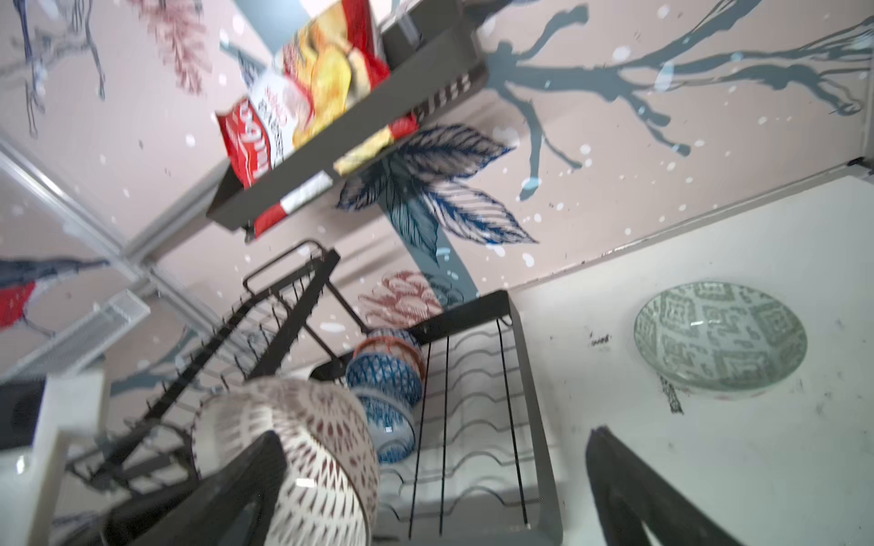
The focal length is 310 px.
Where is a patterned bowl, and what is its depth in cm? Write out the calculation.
Pixel: (720, 338)
Endpoints: (714, 390), (727, 283)
Size in the image = √((727 - 714)² + (390 - 283)²) = 108 px
True size ≈ 10.0 cm
Distance = focal length · true size / size in the image = 310 · 10.0 / 108 = 28.7 cm
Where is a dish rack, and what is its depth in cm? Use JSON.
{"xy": [471, 490], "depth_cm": 34.0}
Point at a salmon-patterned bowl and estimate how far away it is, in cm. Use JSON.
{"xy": [326, 505], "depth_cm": 18.8}
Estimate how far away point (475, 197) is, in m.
0.527
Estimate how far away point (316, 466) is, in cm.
20.0
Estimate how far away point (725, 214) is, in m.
0.442
